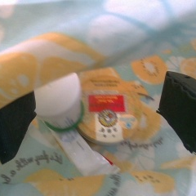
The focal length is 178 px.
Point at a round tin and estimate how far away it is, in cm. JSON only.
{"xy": [113, 108], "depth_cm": 17.7}
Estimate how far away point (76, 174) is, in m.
0.17
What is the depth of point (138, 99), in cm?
18.3
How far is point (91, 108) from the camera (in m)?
0.17
